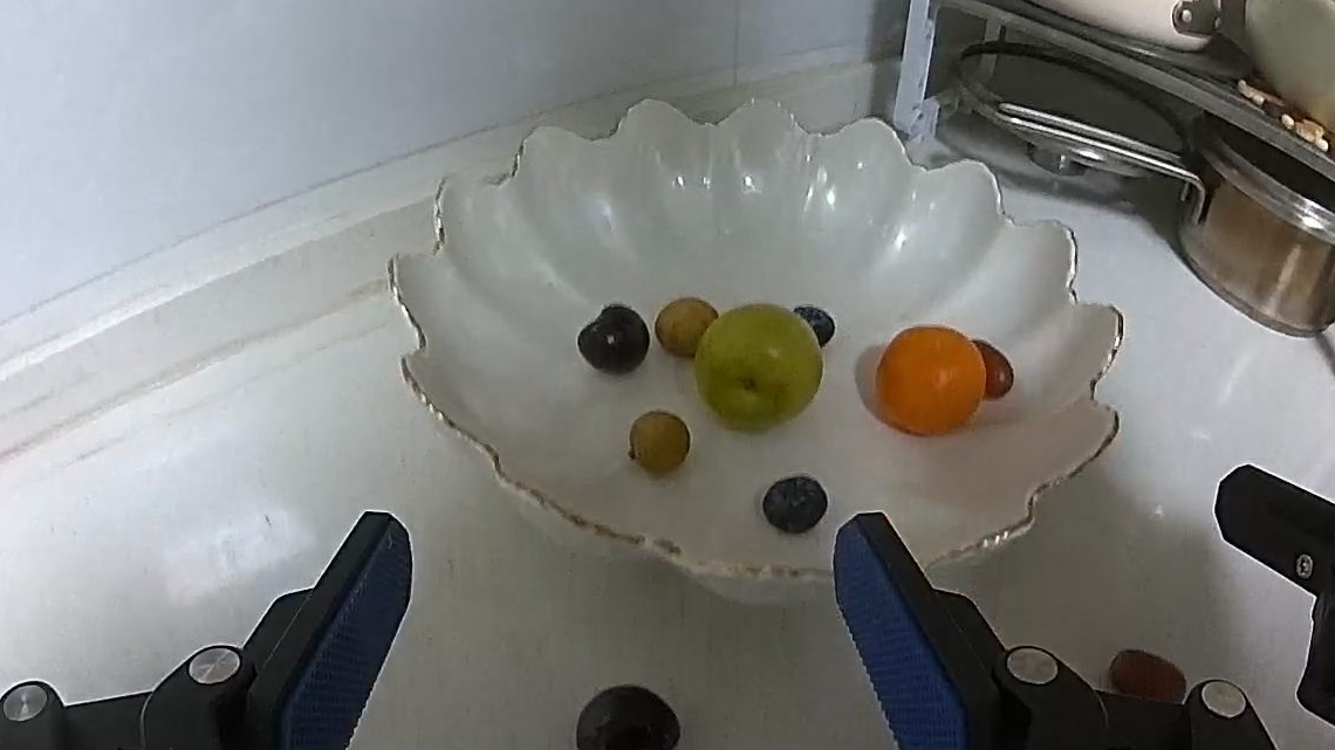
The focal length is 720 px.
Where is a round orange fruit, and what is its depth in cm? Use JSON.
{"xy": [932, 371], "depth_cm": 25.7}
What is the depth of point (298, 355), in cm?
33.3
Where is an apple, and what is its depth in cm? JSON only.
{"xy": [757, 356], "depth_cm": 25.5}
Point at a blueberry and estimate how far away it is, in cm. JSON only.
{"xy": [795, 503], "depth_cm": 23.4}
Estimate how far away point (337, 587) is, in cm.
8.7
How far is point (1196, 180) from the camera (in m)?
0.345
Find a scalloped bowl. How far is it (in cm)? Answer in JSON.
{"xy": [750, 208], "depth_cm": 36.9}
